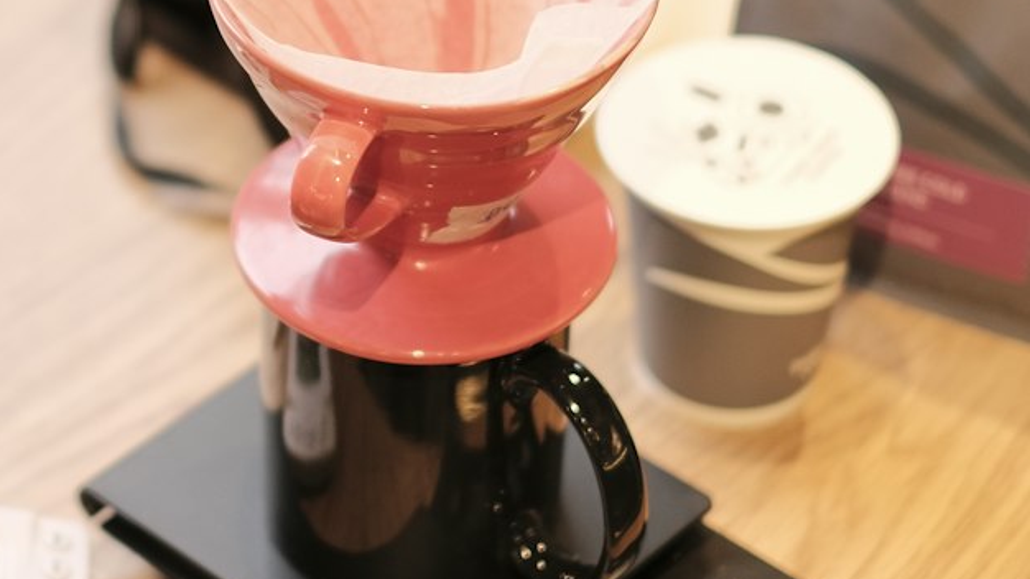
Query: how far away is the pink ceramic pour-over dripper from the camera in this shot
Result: Its depth is about 0.86 m.
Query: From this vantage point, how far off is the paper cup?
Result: Looks like 0.97 m.
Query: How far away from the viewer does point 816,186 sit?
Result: 0.98 m, roughly.
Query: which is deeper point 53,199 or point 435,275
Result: Point 53,199, it's more distant.
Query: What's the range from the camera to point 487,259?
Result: Depth: 0.90 m.
